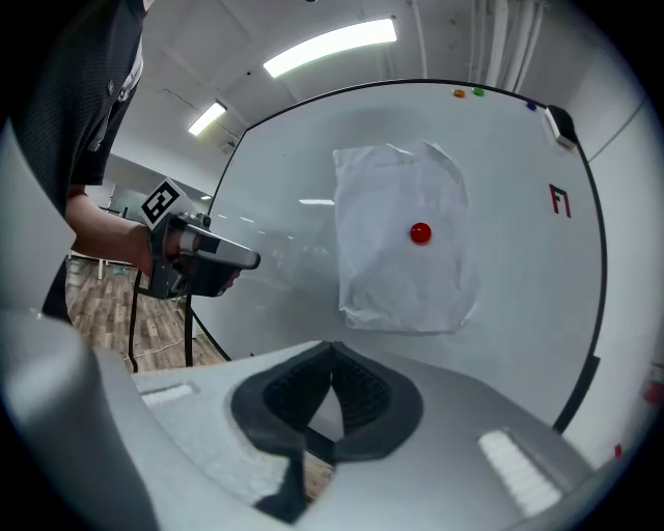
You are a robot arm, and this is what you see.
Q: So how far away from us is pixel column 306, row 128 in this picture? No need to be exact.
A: Close to 374 millimeters.
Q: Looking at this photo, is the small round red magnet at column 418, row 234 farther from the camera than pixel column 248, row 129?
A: No.
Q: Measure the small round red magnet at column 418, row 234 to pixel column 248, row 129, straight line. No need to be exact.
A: The distance is about 906 millimeters.
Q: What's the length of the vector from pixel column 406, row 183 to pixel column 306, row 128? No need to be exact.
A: They're about 365 millimeters apart.
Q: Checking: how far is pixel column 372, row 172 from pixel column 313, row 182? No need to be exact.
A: 144 millimeters
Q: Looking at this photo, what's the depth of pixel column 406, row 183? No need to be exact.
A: It's 225 millimeters away.
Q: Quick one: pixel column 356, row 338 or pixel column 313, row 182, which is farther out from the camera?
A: Pixel column 313, row 182, it's more distant.
